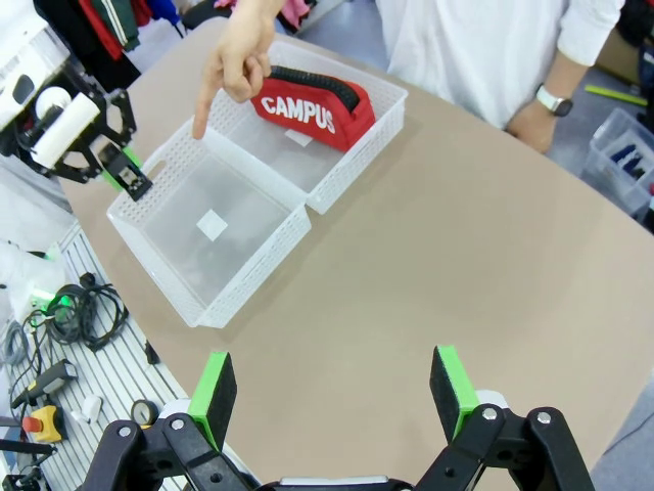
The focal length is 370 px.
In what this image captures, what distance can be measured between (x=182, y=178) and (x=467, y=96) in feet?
1.727

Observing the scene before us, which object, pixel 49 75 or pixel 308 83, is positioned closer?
pixel 49 75

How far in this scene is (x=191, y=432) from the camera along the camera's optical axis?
0.088 metres

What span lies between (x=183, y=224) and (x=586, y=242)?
24.00 inches

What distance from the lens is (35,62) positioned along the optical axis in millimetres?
256

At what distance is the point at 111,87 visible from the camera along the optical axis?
1.616 metres

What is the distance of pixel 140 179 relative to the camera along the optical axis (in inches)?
16.29

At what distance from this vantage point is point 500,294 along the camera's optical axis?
0.426 m

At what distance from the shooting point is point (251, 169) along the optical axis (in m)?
0.535

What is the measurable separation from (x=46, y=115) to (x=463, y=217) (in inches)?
19.95

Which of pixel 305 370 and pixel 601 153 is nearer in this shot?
pixel 305 370

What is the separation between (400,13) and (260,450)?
71.1cm

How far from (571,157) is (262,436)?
66.38 inches

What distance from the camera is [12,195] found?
1.383 metres

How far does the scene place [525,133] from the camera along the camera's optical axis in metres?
0.587

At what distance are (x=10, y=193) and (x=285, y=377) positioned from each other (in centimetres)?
184.2

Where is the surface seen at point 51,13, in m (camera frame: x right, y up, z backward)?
(-1.246, 1.079, -1.077)

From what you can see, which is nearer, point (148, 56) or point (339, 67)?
point (339, 67)

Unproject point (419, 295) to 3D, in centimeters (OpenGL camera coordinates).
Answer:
(11.5, -5.3, -45.2)

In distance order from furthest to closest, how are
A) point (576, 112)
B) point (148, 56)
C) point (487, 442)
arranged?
point (148, 56) → point (576, 112) → point (487, 442)

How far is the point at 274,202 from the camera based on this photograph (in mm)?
551

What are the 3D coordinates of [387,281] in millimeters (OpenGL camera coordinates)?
(77, -37, -468)

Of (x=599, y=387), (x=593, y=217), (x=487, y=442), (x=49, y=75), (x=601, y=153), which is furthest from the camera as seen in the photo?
(x=601, y=153)
